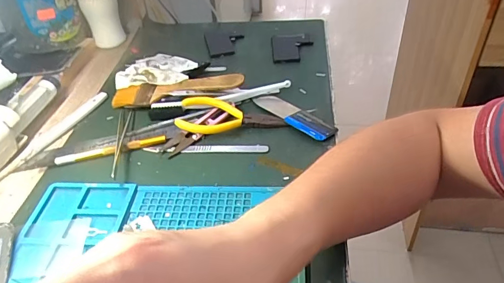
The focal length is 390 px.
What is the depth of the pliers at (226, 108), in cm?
44.0
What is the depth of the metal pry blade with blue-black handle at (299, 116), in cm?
44.8
